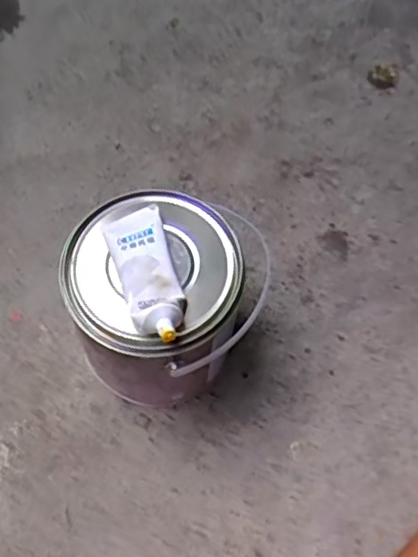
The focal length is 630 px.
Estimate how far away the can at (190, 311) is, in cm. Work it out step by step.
Endpoints: (164, 189), (164, 406)
Real size ≈ 20.4 cm
Apparent size = 406 - 189 = 217 px
Distance = focal length * real size / apparent size = 630 * 20.4 / 217 = 59.2 cm
